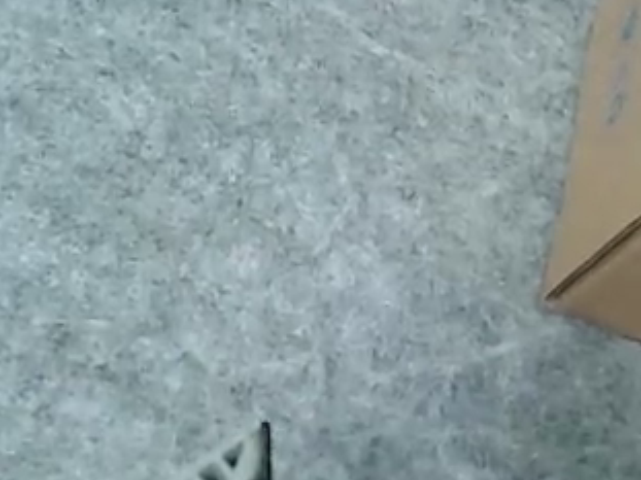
<question>Between the surface at [157, 213] and the surface at [120, 291], how far is it? A rough figure will do. Write numbers in words.</question>
<answer>Two centimetres.</answer>
<question>How far is the surface at [514, 375] from where the picture was taken? A rough figure will do. Write numbers in words.</question>
<answer>Eighteen centimetres.</answer>
<question>Find the depth of the grey felt worktop near [42, 147]. A rough figure will do. Write numbers in words.</question>
<answer>Nineteen centimetres.</answer>
<question>How far does the camera sit from the surface at [120, 291]? A rough figure will do. Write numbers in words.</question>
<answer>Eighteen centimetres.</answer>
<question>How far is the surface at [157, 213] from me, looking through this camera? A rough figure will do. Write numbers in words.</question>
<answer>Nineteen centimetres.</answer>
<question>Estimate the camera's range to the surface at [339, 320]. A rough figure will do. Write numbers in words.</question>
<answer>Eighteen centimetres.</answer>
<question>How much distance separates the camera from the surface at [431, 283]? A rough figure will do. Write numbers in words.</question>
<answer>Nineteen centimetres.</answer>
<question>Distance of the surface at [627, 429] from the lens? A rough figure will do. Write numbers in words.</question>
<answer>Eighteen centimetres.</answer>
